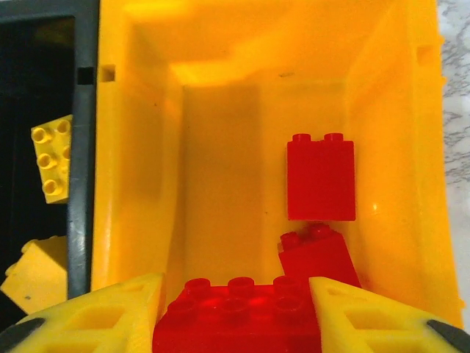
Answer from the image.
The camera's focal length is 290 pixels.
**Question:** Does the red lego located at 320,165 measure narrower than 0.018m?
**Answer:** No

**Question:** To end up at the red lego located at 320,165, should the yellow brick located at 51,136 be nudged left or right?
**Answer:** Right

**Question:** The yellow bin located at 209,84 is where the red lego located at 320,165 has to end up. Which way does it move, left or right?
**Answer:** Left

**Question:** Relative to the photo, should the red lego located at 320,165 be pushed down or up so it arrives at the yellow bin located at 209,84?
**Answer:** Up

